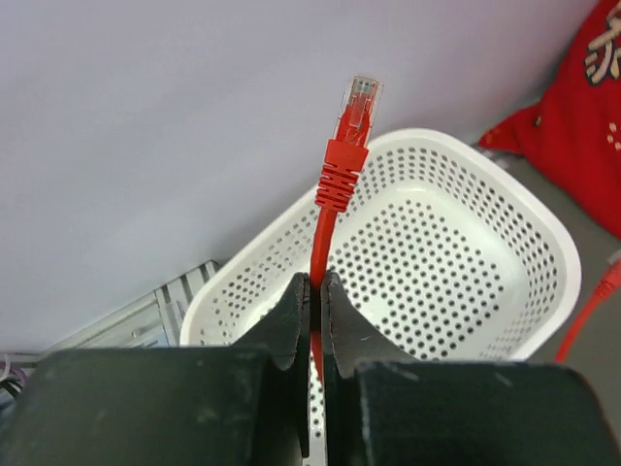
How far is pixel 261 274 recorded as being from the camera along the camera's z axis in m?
0.430

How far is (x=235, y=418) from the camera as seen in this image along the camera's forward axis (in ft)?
0.101

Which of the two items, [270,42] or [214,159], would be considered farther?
[214,159]

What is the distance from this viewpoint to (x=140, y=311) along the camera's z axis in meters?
0.502

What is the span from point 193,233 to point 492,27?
1.207 feet

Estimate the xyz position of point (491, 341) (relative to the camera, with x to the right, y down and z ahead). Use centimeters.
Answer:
(17.5, 10.7, 37.4)

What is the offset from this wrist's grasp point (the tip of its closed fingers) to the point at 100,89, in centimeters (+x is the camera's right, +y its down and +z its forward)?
(-13.9, -11.1, 9.1)

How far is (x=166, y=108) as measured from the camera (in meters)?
0.274

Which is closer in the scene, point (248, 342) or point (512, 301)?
point (248, 342)

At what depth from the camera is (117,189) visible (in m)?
0.322

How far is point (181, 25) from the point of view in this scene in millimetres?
228

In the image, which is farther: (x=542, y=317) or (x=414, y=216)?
(x=414, y=216)

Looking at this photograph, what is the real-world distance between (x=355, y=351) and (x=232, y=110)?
0.880 ft

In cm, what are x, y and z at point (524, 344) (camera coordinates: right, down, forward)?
(16.8, 8.9, 30.2)

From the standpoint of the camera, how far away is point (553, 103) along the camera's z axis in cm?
40.3

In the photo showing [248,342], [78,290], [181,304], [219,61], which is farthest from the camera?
[181,304]

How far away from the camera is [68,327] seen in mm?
492

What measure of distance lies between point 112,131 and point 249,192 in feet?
0.532

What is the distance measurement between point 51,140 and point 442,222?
374 millimetres

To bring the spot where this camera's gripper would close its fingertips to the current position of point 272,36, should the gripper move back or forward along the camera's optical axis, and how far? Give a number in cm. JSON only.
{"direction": "forward", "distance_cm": 11.2}

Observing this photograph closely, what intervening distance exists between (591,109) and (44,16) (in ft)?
1.447

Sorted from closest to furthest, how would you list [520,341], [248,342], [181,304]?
[248,342]
[520,341]
[181,304]

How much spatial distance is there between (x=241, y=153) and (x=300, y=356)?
0.992ft

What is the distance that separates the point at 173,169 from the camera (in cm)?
33.0

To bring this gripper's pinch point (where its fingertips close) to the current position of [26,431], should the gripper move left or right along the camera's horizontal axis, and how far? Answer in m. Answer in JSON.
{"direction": "left", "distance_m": 0.024}

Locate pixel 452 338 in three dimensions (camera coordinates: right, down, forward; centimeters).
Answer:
(14.2, 10.9, 39.2)

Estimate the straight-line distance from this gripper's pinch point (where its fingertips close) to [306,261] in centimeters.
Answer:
30.9
